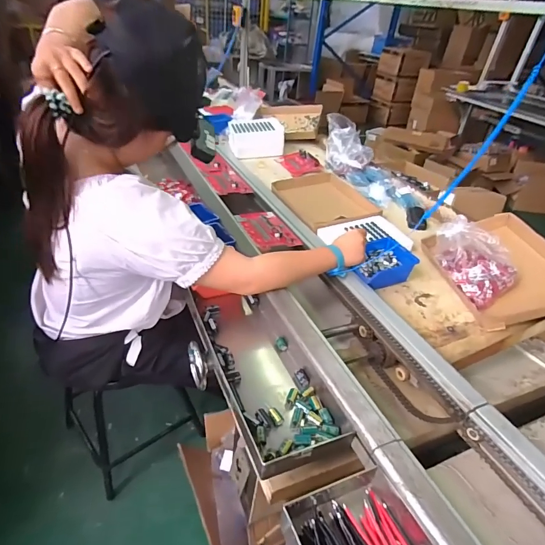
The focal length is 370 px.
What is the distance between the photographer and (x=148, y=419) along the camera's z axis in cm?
142.1

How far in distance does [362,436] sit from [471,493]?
222 mm

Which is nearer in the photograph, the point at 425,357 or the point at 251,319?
the point at 425,357

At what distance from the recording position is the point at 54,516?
102.0cm

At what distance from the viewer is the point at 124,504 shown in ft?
3.459

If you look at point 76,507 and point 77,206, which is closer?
point 77,206

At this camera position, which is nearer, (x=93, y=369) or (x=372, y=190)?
(x=93, y=369)

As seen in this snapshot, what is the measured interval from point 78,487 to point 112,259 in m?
0.866

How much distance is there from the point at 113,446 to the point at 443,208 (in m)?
1.304

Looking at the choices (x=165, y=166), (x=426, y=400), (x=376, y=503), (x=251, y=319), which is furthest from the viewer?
(x=165, y=166)

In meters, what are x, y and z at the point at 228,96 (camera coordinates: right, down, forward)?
(-0.255, -0.996, 2.220)

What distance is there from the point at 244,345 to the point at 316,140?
99.3 cm

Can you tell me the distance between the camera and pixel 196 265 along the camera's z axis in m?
0.697

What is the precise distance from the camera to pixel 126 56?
0.586 meters

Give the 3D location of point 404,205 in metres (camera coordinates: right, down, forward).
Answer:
(0.401, -0.198, 1.167)

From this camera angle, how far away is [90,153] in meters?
0.662

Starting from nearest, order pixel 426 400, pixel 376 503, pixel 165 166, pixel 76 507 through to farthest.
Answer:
pixel 376 503
pixel 426 400
pixel 76 507
pixel 165 166

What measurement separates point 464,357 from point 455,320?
0.121m

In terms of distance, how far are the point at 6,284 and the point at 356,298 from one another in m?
2.157

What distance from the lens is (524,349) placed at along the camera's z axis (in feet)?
2.917

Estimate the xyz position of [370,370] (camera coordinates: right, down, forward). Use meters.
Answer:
(0.205, 0.208, 0.771)

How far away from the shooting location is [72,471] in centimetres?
111.8

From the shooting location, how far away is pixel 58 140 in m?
0.600
